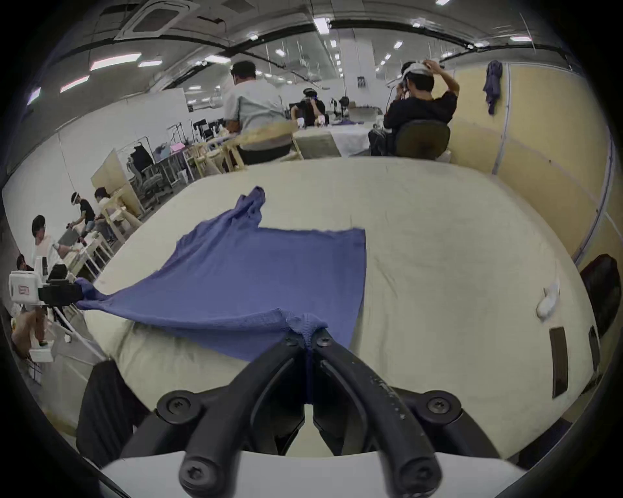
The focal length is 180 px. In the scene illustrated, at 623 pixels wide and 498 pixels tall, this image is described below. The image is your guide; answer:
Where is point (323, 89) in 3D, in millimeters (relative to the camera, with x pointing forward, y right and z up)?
(4430, 363, 5138)

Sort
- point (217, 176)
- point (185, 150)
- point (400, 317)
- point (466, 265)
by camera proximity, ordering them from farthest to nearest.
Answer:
point (185, 150) → point (217, 176) → point (466, 265) → point (400, 317)

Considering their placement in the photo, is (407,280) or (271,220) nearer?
(407,280)

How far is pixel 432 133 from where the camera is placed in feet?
2.809

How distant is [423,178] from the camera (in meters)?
0.609

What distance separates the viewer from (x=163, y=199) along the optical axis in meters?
2.646

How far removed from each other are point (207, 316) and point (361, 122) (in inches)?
114.73

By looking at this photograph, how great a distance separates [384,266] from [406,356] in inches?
6.81

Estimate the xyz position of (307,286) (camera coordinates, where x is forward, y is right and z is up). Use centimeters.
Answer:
(32.7, -0.8, -6.7)

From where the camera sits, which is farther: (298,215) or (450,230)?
(298,215)

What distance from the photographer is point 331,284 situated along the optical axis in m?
0.323

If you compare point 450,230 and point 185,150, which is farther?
point 185,150

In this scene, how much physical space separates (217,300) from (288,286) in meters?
0.150

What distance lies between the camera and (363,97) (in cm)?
432.9

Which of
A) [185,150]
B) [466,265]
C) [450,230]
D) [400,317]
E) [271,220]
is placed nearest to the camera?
[400,317]

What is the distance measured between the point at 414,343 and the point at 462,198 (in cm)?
55.4

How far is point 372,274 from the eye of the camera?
0.325 metres

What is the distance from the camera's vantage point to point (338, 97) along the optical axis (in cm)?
450.6

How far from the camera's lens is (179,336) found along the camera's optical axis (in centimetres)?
26.9

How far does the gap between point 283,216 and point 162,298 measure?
393mm

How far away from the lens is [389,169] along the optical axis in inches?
27.71

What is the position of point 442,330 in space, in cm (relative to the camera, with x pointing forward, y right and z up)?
(22.0, 20.1, -12.6)

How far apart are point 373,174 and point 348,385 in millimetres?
742
